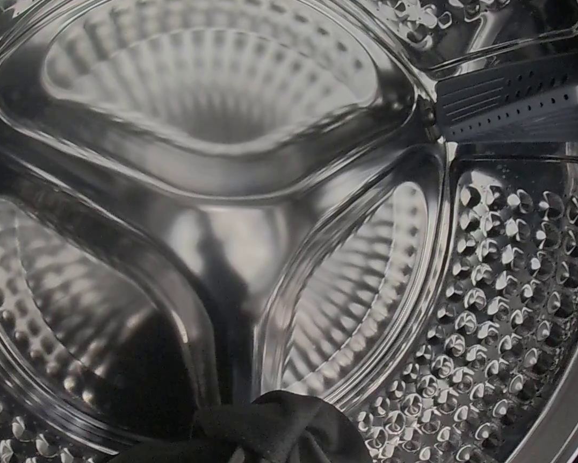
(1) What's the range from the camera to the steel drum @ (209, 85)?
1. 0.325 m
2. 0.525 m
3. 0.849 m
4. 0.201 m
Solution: 4.
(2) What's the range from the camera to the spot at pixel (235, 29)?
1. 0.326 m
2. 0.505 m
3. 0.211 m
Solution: 3.
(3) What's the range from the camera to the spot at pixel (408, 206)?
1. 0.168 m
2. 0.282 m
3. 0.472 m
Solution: 2.
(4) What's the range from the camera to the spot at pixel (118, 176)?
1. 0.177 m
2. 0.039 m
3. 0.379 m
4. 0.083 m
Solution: 1.
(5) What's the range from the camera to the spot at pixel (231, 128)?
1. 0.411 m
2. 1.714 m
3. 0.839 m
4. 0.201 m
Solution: 4.
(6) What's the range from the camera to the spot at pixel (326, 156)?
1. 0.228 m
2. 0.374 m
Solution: 1.
